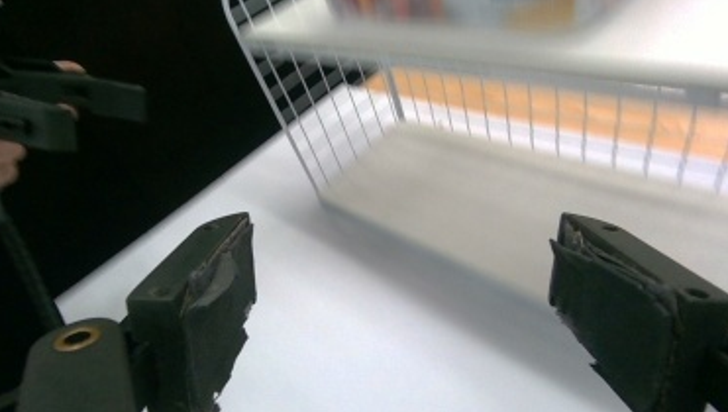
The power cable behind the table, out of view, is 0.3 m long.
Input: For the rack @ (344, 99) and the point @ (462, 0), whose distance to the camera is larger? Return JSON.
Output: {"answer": "rack"}
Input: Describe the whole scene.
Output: Two dark gripper fingers reach in from the bottom of the view over a white tabletop. Beyond them is a pale rack with wire sides, with something colourful and blurry on its upper level and nothing on the visible part of its lower level. Another dark gripper-like device shows at the left against a black background.
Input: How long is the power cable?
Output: 0.3 m
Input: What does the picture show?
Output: A robot gripper's open dark fingers are in front of a pale two-level rack with thin wire sides on a white table.
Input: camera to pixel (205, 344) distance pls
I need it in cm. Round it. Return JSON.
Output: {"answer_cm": 7}
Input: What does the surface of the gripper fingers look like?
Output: The dark fingers look worn, with ragged, torn edges on their inner faces.
